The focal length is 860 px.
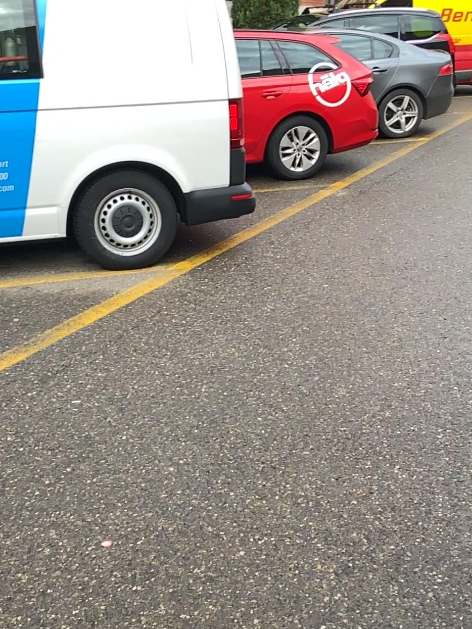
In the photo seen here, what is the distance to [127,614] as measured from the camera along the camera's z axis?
7.58 ft

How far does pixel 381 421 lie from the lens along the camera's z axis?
3.44m

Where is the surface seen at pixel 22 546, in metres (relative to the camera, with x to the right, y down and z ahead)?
(-0.66, 0.71, 2.62)

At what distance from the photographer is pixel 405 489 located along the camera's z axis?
9.66 feet

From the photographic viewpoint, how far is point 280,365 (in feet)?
13.1

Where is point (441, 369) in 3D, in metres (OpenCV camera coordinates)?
(0.93, 0.25, 3.93)

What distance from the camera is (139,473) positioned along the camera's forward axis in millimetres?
3042

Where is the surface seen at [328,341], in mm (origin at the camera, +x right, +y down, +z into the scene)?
(460, 134, 4281)

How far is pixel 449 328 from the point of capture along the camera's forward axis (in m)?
4.39

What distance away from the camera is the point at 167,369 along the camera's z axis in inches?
155

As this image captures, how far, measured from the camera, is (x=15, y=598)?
238cm

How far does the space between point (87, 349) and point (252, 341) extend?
82 cm

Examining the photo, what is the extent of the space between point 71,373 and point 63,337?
490 millimetres

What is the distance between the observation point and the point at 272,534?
269 centimetres
